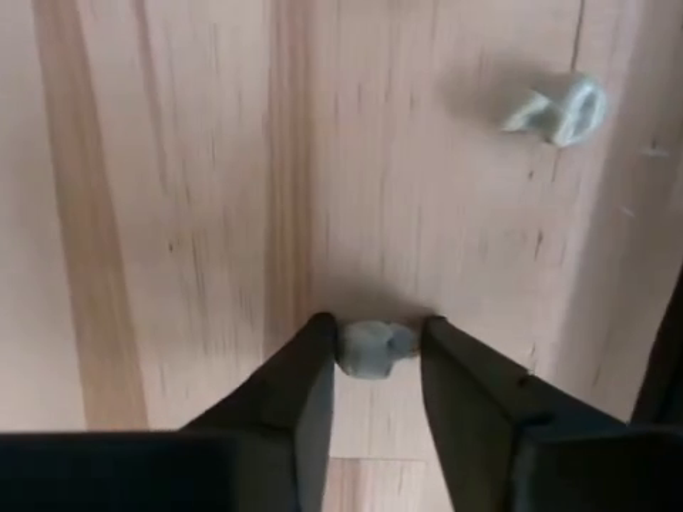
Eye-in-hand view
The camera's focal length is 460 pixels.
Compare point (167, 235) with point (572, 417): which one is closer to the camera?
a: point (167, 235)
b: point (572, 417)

b

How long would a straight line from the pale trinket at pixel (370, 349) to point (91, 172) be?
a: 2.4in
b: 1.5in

a

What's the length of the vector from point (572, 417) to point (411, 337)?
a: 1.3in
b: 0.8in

a

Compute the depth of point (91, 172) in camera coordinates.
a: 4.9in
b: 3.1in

b

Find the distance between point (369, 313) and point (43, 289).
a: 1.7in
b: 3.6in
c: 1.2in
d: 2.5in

d

